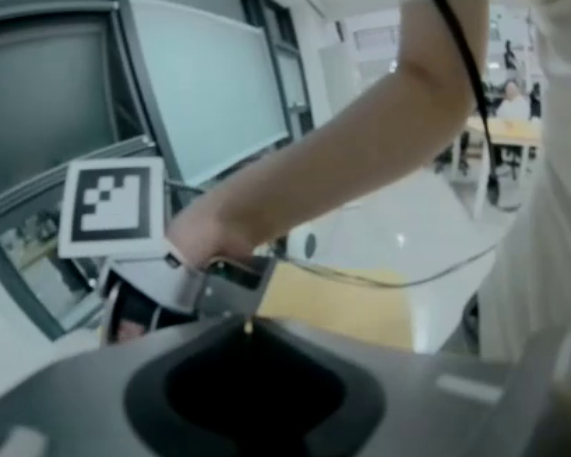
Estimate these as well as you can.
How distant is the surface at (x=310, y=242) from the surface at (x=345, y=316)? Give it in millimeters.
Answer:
871 mm.
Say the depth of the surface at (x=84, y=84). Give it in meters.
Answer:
0.637 m.
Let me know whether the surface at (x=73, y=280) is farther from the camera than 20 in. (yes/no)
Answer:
Yes.
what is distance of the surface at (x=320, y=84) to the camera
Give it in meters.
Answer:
2.575 m.
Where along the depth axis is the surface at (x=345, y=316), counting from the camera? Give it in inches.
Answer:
14.8 in.
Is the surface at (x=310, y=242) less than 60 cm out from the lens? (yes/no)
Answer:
No.
